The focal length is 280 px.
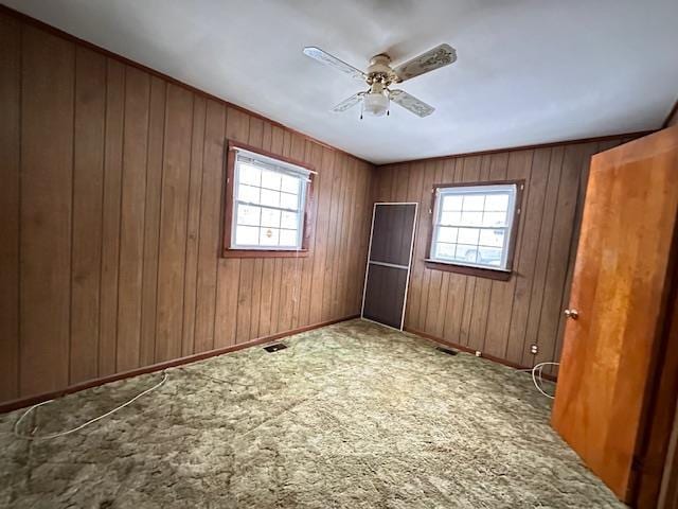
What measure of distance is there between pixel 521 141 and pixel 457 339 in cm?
246

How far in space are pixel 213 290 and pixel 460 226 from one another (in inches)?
120

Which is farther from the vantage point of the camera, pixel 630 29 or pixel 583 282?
pixel 583 282

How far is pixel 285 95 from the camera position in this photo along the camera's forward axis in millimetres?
2479

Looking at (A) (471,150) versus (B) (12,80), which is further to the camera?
(A) (471,150)

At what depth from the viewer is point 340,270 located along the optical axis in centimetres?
427

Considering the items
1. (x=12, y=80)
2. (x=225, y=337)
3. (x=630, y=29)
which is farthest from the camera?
(x=225, y=337)

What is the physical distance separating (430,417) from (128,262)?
269cm

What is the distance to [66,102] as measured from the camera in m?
1.92

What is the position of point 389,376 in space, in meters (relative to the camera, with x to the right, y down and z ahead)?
(0.49, 1.19, 2.75)

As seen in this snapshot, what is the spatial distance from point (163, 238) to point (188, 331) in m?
0.91

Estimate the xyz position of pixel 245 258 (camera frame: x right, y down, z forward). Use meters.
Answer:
(-1.02, 0.04, 3.06)

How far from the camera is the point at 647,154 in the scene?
161cm

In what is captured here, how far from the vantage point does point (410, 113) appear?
258 centimetres

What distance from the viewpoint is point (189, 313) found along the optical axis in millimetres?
2682

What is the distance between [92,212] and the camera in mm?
2086

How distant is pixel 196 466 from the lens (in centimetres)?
155

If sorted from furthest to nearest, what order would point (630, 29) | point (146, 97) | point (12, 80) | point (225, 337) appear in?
1. point (225, 337)
2. point (146, 97)
3. point (12, 80)
4. point (630, 29)

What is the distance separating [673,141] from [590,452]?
1.88 meters

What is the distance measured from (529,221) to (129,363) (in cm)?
418

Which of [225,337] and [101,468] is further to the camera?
[225,337]

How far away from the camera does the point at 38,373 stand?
1.94 m

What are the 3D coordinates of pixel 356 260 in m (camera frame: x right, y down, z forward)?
(0.28, 0.09, 4.49)
